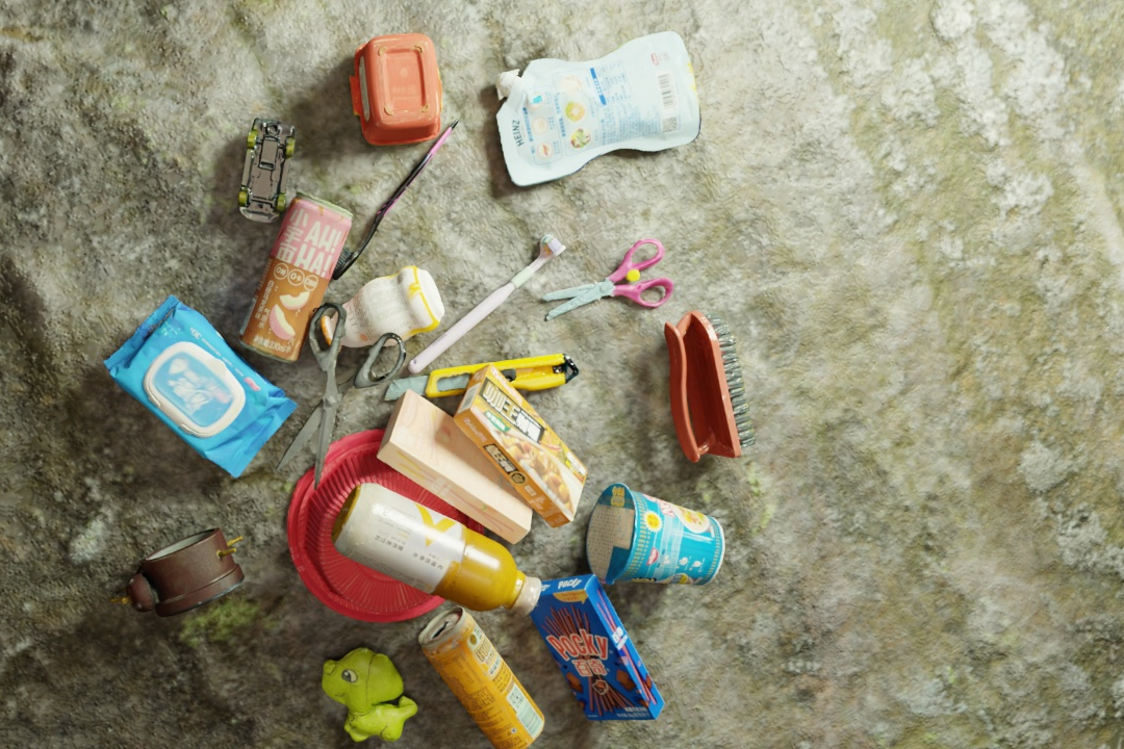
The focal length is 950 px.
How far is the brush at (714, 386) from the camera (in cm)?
93.4
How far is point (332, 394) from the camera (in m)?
0.851
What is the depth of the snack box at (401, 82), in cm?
84.4
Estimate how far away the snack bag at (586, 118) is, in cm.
89.7
